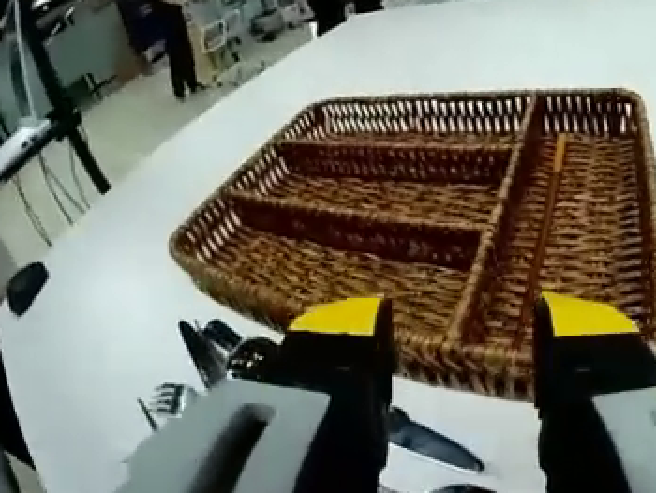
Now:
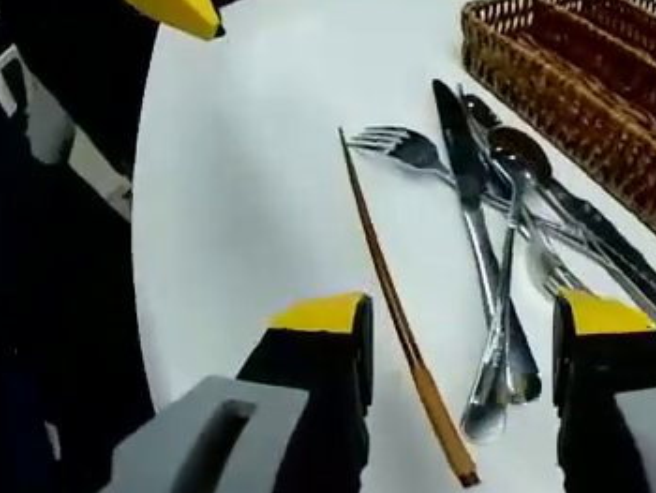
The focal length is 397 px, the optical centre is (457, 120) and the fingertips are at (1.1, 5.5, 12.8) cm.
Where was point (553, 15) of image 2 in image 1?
[248, 203]
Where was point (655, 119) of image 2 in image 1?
[374, 255]
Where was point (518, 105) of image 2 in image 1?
[248, 314]
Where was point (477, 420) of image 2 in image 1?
out of view
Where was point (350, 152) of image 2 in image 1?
[154, 418]
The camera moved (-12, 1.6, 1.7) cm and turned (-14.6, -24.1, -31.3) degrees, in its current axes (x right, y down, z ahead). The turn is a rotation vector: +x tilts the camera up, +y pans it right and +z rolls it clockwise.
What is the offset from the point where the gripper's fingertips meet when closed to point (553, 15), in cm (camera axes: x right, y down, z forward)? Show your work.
Match in image 1: (248, 203)
Lens distortion: too large to triangulate
Depth by eye ≈ 33.7 cm
Right of the camera ≈ 8.6 cm
Down from the camera ≈ -9.3 cm
Offset = (right, down, depth) − fingertips = (8.6, -9.3, 33.7) − (1.1, 5.5, 12.8) = (7.5, -14.8, 20.9) cm
Between the fingers? no
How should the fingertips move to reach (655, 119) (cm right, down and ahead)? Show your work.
Match in image 1: (374, 255)
Lens distortion: too large to triangulate
Depth by eye ≈ 27.7 cm
Right of the camera ≈ 15.1 cm
Down from the camera ≈ -0.1 cm
Offset = (right, down, depth) − fingertips = (15.1, -0.1, 27.7) − (1.1, 5.5, 12.8) = (14.0, -5.6, 14.9) cm
Between the fingers? no
